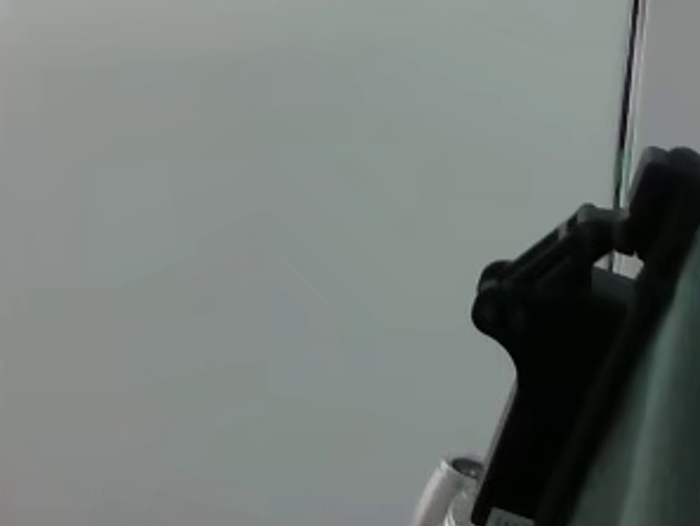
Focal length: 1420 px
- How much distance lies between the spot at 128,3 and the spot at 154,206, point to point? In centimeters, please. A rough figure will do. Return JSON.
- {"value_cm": 12}
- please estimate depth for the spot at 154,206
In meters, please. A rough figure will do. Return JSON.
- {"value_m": 0.79}
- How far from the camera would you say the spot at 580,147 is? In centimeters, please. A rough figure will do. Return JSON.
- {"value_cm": 79}
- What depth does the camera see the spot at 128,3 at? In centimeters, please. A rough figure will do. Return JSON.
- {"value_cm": 81}
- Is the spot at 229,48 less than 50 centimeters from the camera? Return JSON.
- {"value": false}
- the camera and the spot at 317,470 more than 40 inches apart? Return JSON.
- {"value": false}
